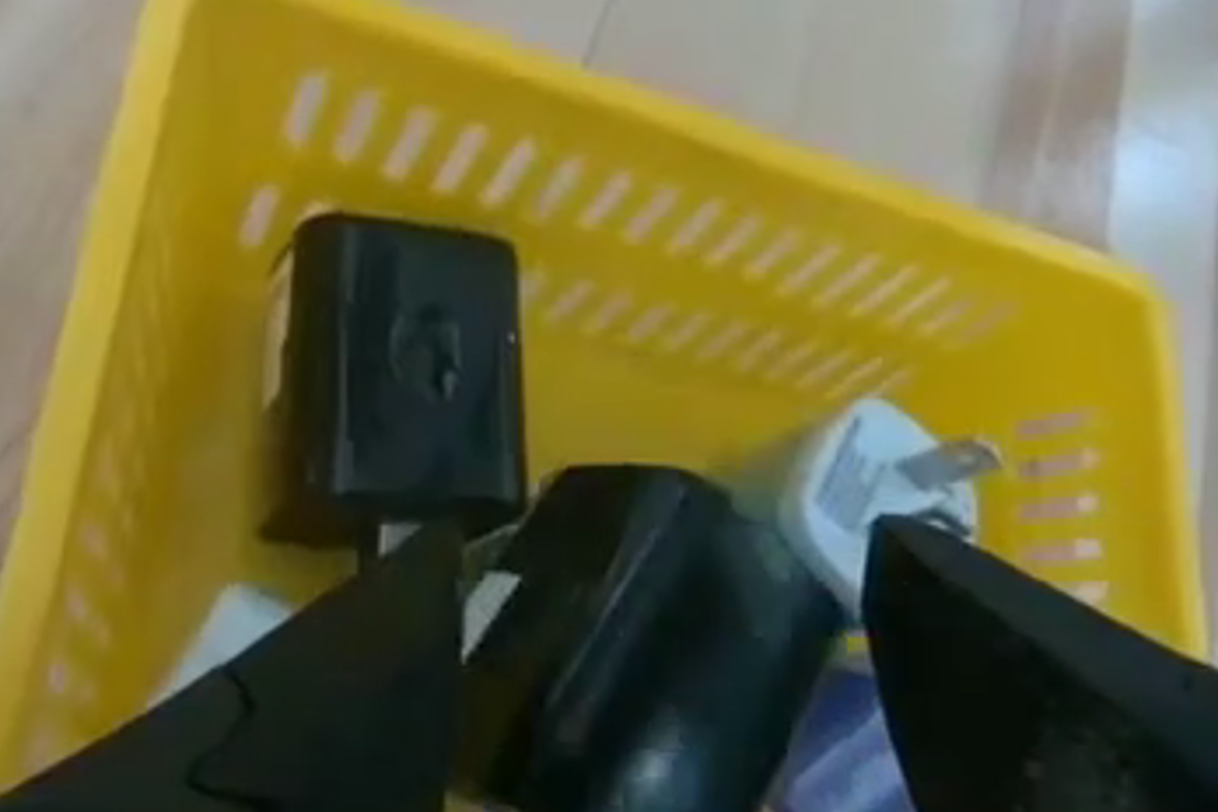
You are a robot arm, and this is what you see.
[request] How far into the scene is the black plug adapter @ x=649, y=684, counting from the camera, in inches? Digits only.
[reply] 5.1
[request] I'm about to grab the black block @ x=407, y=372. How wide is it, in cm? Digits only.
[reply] 3.2
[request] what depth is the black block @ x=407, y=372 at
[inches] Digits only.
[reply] 5.9
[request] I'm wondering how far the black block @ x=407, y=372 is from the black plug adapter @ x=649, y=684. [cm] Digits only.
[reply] 5.1
